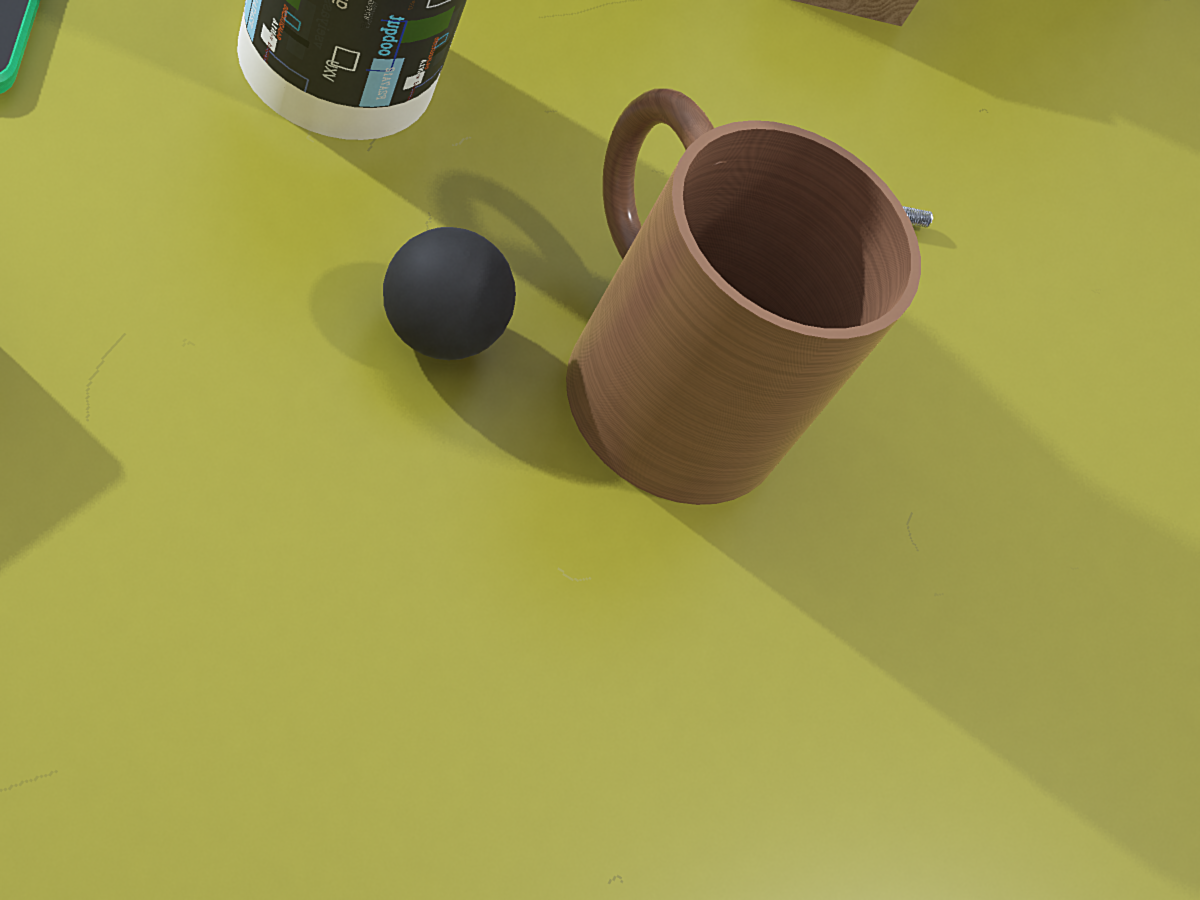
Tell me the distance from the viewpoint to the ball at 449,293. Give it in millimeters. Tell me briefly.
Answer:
448 mm or so.
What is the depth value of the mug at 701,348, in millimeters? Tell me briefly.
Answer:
About 425 mm from the camera.
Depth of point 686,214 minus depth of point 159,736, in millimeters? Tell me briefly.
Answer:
76 mm more distance.
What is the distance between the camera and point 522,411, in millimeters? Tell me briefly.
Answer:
478 mm from the camera.
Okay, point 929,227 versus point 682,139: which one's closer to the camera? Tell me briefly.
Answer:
Point 682,139 is closer.
